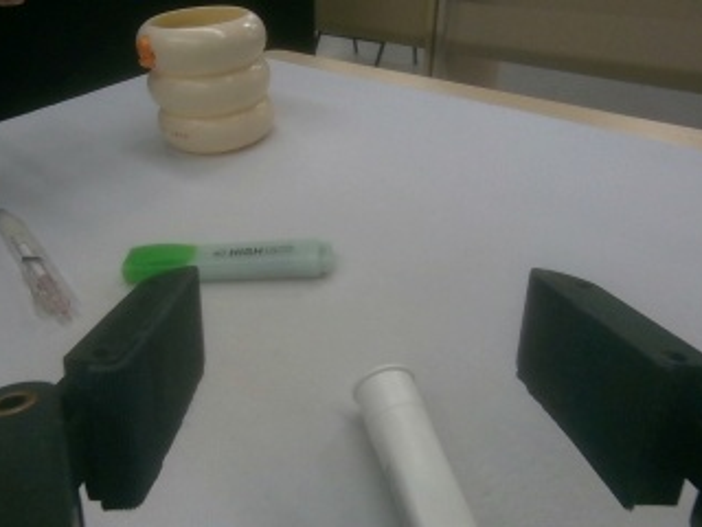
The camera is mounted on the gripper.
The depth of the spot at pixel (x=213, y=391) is 21 centimeters.
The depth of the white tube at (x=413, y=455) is 16 centimeters.
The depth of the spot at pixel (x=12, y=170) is 38 centimeters.
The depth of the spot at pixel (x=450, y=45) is 182 centimeters.
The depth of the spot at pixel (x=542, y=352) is 10 centimeters.
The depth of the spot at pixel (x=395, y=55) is 258 centimeters.
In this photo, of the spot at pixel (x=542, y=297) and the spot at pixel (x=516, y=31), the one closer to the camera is the spot at pixel (x=542, y=297).
